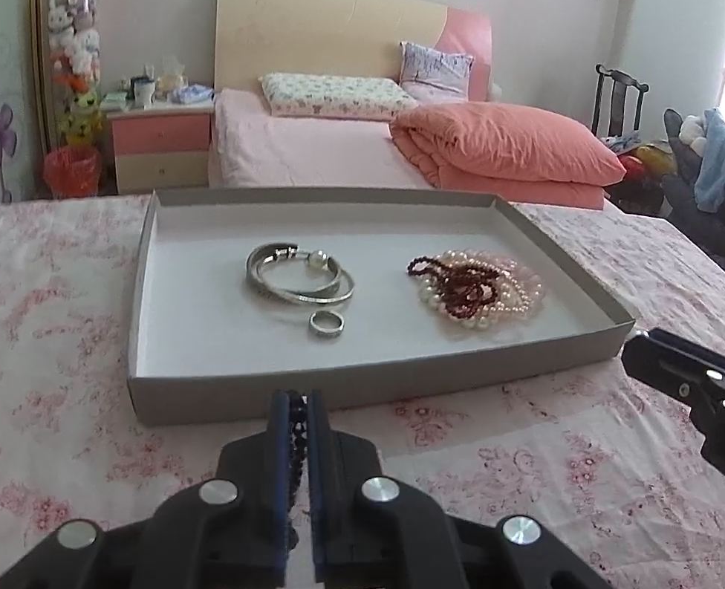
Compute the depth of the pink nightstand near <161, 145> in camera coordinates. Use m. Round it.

1.75 m

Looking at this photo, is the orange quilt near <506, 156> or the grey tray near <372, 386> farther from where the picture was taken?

The orange quilt

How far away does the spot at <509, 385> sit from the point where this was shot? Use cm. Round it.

27 cm

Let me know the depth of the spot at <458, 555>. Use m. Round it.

0.06 m

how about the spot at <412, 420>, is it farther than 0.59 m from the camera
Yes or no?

No

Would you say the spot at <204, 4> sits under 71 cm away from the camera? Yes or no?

No

